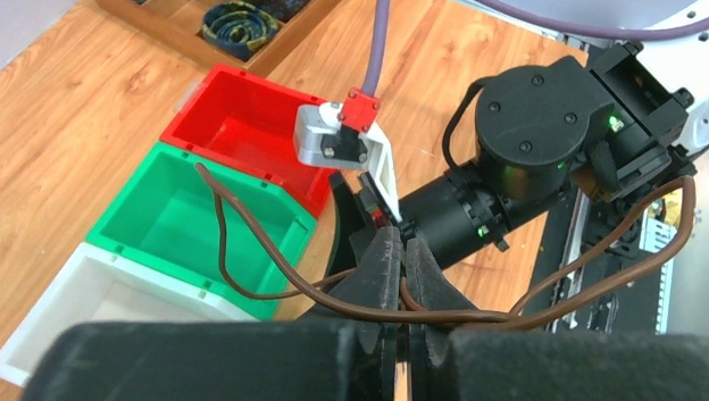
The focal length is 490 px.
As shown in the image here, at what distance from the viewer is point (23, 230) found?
0.560 metres

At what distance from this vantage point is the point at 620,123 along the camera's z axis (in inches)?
11.11

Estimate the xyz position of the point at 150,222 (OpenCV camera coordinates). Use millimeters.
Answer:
(-220, 23, 560)

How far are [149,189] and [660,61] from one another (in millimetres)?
476

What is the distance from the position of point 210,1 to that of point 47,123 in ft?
0.860

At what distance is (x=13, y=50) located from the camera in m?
0.655

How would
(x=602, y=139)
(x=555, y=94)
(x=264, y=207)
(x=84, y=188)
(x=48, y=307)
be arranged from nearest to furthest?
(x=555, y=94)
(x=602, y=139)
(x=48, y=307)
(x=264, y=207)
(x=84, y=188)

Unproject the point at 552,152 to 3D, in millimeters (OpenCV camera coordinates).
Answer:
(97, -23, 230)

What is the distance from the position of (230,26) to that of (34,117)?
256 mm

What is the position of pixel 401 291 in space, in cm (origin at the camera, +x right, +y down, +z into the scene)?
(1.0, 1.8, 10.0)

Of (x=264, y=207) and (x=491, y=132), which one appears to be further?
(x=264, y=207)

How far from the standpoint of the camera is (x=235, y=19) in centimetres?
65.4

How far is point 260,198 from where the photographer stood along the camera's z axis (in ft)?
1.722

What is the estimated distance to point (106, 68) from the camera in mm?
662

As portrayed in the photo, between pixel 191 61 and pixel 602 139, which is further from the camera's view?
pixel 191 61

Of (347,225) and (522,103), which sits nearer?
(522,103)

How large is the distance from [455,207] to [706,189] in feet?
1.758

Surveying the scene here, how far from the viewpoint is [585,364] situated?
0.105 feet

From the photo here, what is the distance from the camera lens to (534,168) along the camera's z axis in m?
0.234

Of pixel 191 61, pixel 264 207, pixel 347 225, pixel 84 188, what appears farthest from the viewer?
pixel 191 61

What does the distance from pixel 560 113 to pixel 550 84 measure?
0.055 feet

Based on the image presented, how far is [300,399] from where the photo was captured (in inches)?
1.28

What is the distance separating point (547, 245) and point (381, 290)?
21.38 inches
